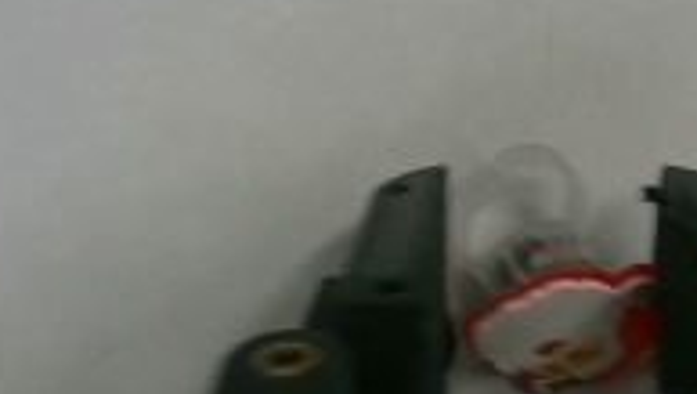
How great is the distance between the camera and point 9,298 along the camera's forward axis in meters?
0.120

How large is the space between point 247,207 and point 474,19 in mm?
49

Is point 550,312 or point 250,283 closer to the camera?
point 550,312

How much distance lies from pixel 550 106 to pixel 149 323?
6.8cm

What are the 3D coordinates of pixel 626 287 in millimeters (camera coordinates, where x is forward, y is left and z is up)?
(84, -31, -10)

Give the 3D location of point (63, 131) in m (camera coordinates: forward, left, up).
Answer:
(0.131, 0.043, 0.010)

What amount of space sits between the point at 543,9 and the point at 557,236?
55 millimetres

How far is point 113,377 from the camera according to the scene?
0.113 m

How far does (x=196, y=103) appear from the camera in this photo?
0.130m

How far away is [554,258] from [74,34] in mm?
92

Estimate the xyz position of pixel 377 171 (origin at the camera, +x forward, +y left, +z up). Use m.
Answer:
(0.122, -0.005, 0.004)

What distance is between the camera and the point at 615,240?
0.111 m

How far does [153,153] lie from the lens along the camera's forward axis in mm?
127

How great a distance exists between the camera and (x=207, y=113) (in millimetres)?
129

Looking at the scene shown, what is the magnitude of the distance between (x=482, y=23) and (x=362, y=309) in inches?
2.97

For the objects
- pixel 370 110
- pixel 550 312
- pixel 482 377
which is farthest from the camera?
pixel 370 110

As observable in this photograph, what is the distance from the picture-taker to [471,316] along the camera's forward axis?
0.088 metres

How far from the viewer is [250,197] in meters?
0.122

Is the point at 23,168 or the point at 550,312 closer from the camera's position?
the point at 550,312

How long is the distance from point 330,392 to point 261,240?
0.189 feet

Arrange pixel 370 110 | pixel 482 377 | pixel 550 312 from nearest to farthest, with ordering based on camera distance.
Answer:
pixel 550 312, pixel 482 377, pixel 370 110

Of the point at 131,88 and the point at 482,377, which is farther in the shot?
the point at 131,88

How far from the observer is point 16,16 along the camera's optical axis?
0.464ft
